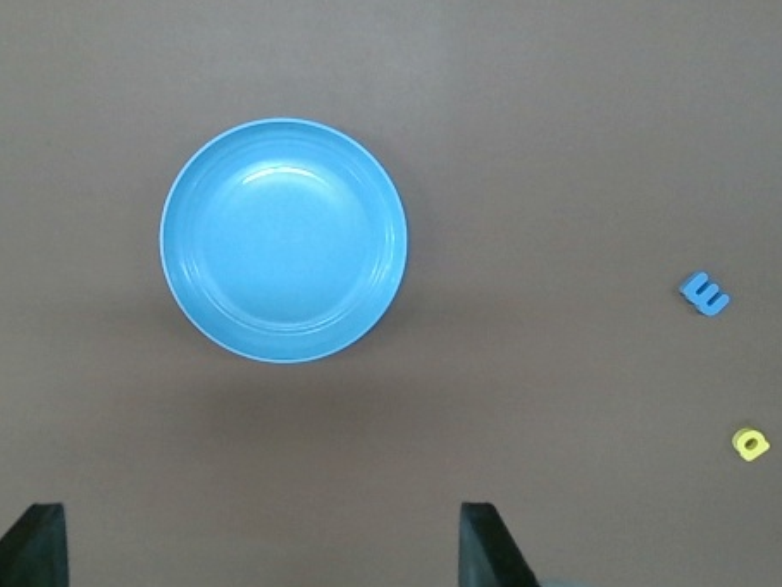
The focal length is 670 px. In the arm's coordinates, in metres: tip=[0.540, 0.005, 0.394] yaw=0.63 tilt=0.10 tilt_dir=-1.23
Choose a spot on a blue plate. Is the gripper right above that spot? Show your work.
Blue plate: pixel (285, 233)
Going straight down, the gripper lands at: (308, 253)
Offset right in the picture ≈ -0.018 m
Offset up in the picture ≈ 0.017 m
Picture right, in the arm's axes = (cos(yaw), sin(yaw)) = (cos(0.63), sin(0.63)) = (0.808, 0.589)
Picture up, in the arm's axes = (-sin(yaw), cos(yaw)) = (-0.589, 0.808)
Move = offset right × picture right + offset up × picture up = -0.018 × (0.808, 0.589) + 0.017 × (-0.589, 0.808) = (-0.025, 0.003) m
Target = tip + move = (0.540, 0.005) + (-0.025, 0.003) = (0.515, 0.008) m
Length of the move = √((-0.025)² + 0.003²) = 0.025 m
Lined up (within 0.02 m)? 0.025 ≥ 0.02, so no
